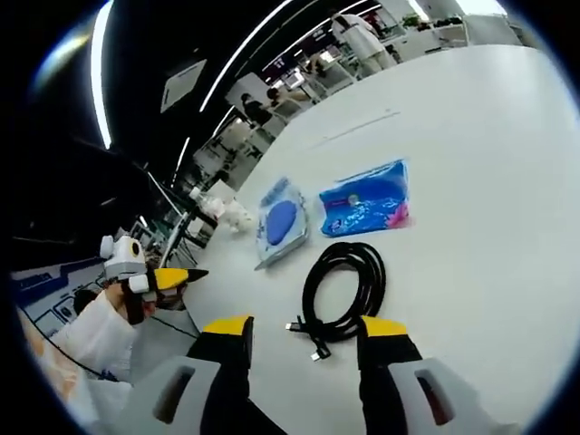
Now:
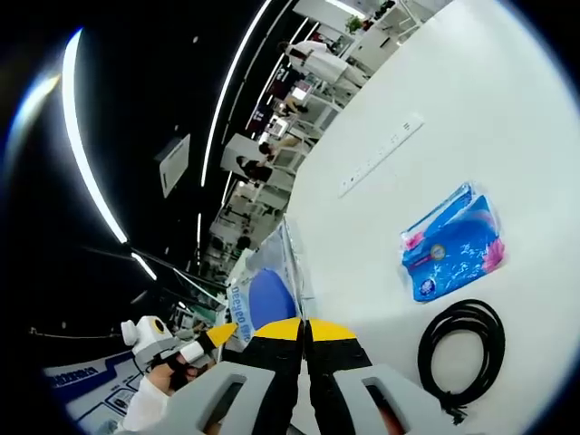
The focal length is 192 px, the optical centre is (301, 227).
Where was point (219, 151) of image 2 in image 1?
[229, 84]
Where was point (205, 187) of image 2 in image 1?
[202, 113]
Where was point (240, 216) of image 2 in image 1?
[226, 150]
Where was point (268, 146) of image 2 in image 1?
[277, 93]
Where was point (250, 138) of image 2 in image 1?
[264, 81]
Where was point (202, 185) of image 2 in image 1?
[200, 110]
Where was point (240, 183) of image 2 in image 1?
[238, 120]
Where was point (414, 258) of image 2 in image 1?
[332, 198]
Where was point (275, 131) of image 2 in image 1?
[289, 82]
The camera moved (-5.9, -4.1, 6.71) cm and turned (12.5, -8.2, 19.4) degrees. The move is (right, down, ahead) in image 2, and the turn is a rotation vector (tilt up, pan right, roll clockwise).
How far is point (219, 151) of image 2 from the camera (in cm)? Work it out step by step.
Same point in image 1: (229, 84)
Lens distortion: too large to triangulate
Estimated depth ≈ 502.2 cm
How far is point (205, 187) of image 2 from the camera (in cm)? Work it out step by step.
Same point in image 1: (202, 113)
Lens distortion: too large to triangulate
Estimated depth ≈ 510.4 cm
